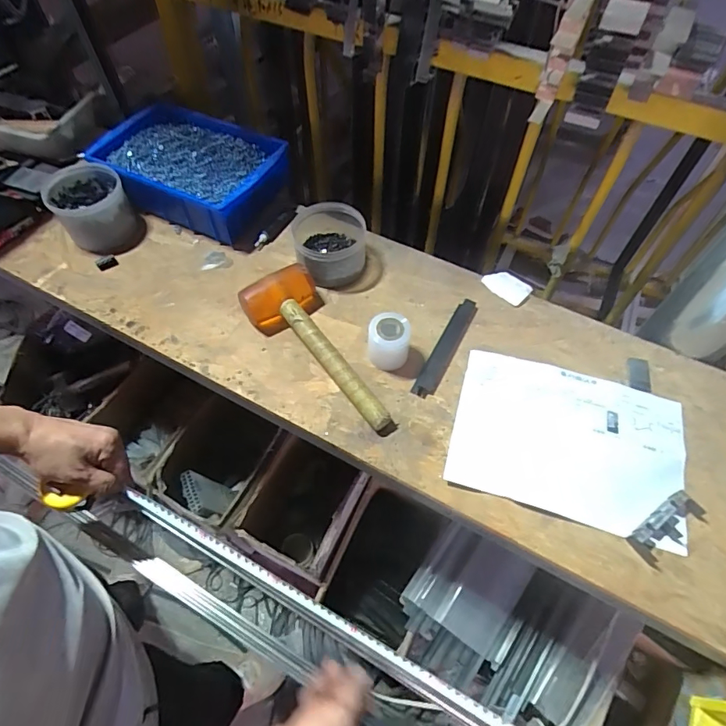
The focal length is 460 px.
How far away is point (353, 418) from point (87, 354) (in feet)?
3.506

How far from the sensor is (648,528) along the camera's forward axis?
0.535 m

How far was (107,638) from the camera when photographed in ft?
1.301

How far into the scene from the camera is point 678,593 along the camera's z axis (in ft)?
1.692

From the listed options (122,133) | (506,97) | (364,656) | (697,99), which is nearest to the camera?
(364,656)

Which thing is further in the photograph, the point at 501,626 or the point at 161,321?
the point at 501,626

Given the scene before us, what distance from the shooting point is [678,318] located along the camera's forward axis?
2.216ft

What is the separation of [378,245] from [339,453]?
0.374 metres

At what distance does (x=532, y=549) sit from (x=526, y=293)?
1.262 ft

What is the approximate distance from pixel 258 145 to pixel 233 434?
78.8 cm

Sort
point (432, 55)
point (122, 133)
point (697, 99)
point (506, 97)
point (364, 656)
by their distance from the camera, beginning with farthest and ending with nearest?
point (122, 133) → point (506, 97) → point (432, 55) → point (697, 99) → point (364, 656)

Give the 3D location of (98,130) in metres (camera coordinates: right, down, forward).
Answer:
(-0.592, -0.520, 1.035)

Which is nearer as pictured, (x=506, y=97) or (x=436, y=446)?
(x=436, y=446)

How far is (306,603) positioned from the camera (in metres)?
0.512

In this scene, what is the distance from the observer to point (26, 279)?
2.572ft

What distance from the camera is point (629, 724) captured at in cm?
104.2

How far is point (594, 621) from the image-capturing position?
0.837 m

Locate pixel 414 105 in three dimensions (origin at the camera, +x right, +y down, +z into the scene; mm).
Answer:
(97, -479, 861)

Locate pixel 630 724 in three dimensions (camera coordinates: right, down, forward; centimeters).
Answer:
(60.3, 81.4, 104.2)

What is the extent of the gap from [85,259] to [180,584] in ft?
1.842

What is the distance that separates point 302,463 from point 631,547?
86.8cm

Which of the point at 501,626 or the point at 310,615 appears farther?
the point at 501,626

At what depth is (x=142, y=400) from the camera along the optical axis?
4.282 ft
